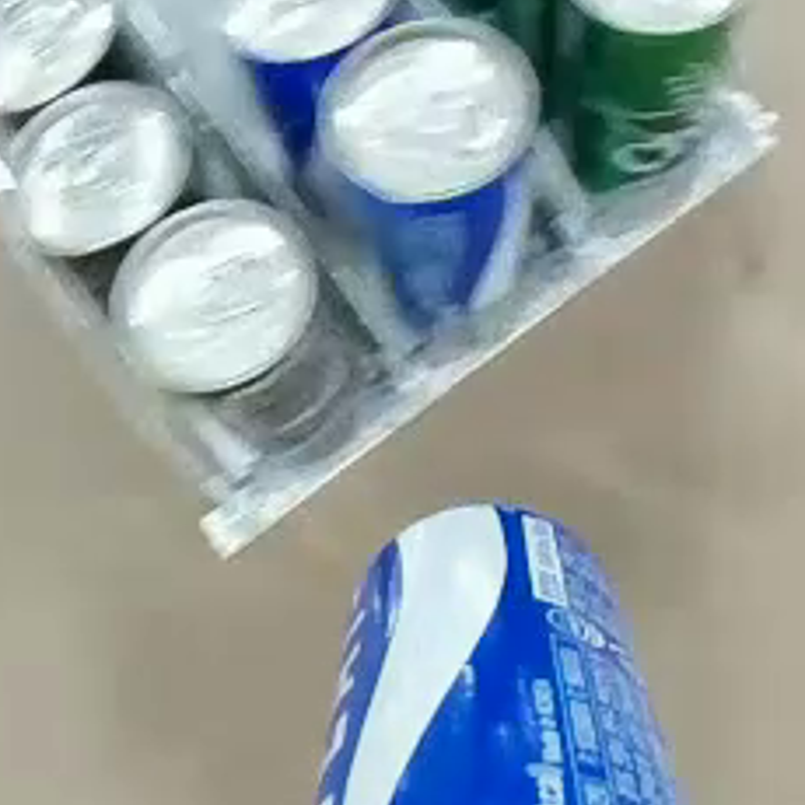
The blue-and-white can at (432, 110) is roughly 51mm across.
